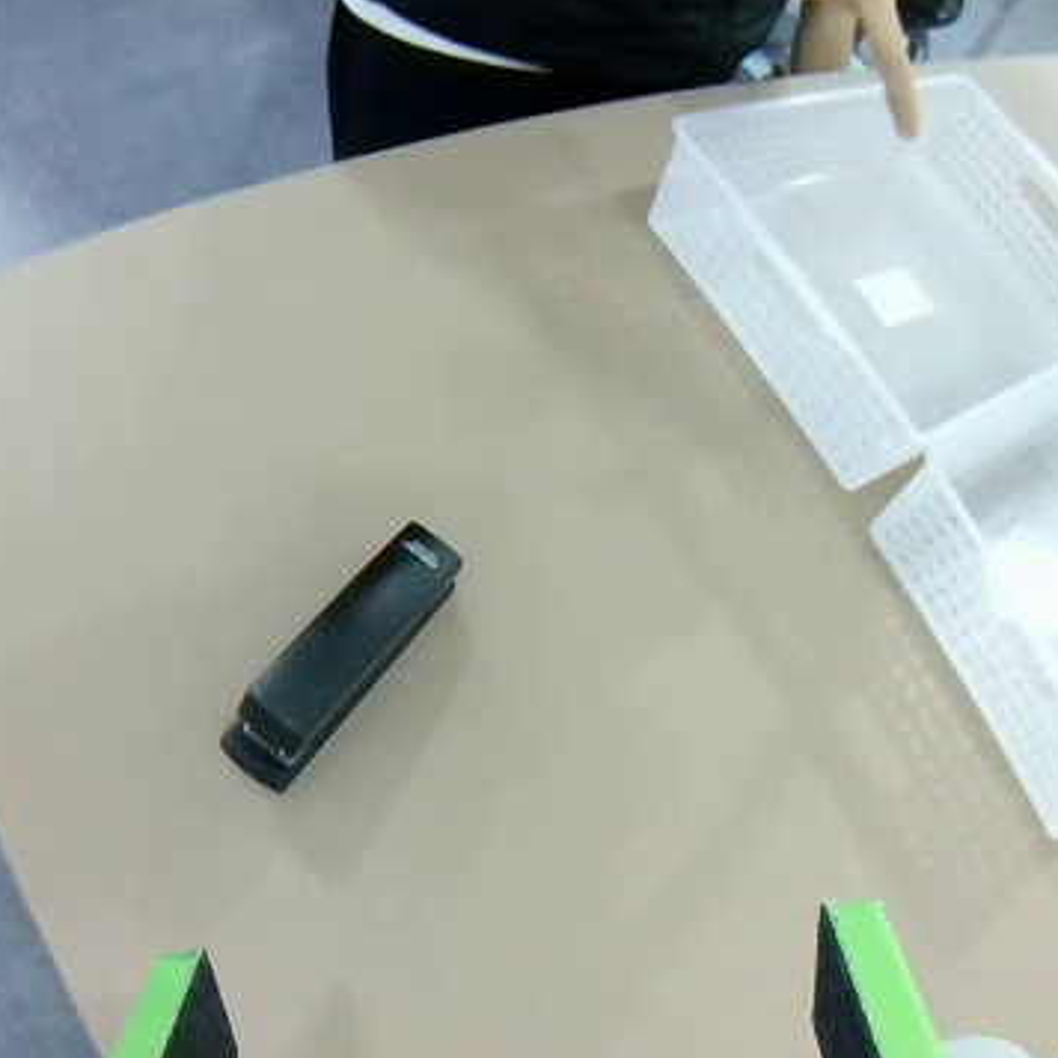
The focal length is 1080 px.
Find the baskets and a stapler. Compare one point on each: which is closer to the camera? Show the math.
Baskets: at (744, 245), depth ≈ 50.3 cm
Stapler: at (346, 655), depth ≈ 39.5 cm
Depths: 39.5 < 50.3
Closer to the camera: stapler
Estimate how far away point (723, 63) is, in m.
0.715
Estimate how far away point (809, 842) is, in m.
0.462
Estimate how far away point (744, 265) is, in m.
0.512
